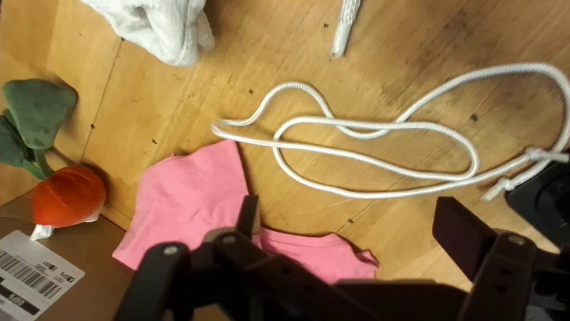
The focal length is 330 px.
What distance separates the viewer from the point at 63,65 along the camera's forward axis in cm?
37.3

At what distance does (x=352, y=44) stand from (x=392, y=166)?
11.5 cm

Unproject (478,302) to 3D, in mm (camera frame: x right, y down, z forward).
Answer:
(45, 33, 77)

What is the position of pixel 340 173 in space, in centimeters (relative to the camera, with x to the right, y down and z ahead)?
(5.4, 1.1, 32.8)

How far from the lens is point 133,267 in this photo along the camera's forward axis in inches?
16.55

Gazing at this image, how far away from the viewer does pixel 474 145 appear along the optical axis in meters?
0.279

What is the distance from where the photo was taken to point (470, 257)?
130mm

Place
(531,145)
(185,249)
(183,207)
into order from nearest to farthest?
(185,249), (531,145), (183,207)

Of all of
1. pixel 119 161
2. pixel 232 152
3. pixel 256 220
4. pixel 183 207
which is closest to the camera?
pixel 256 220

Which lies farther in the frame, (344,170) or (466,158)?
(344,170)

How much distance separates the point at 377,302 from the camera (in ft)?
0.289

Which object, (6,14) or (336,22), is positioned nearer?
(336,22)

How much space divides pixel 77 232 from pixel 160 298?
43.0 cm

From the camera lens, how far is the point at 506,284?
8.7 cm

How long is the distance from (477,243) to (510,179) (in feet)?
0.641

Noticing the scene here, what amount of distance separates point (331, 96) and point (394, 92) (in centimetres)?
5.4

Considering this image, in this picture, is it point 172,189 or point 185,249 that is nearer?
point 185,249

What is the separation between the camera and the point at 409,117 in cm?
28.1

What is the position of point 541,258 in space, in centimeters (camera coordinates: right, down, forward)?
(8.8, 3.3, 11.3)

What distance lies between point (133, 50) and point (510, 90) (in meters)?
0.347

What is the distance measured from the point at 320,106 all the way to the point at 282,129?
4.3 cm

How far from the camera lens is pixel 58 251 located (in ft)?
1.327

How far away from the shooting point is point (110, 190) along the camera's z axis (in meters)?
0.446
